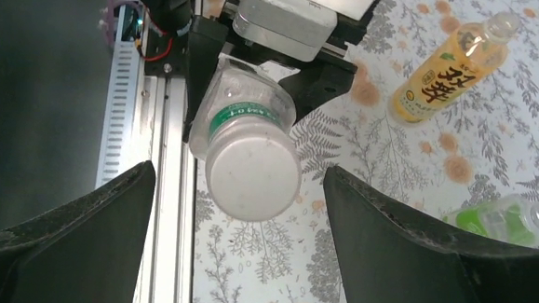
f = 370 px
How far left or right of the fingertips is the white cap?
Answer: right by 0.6 cm
Distance from the end of the fingers to the amber-yellow bottle, please.
a) 36.4 cm b) 53.2 cm
Answer: a) 36.4 cm
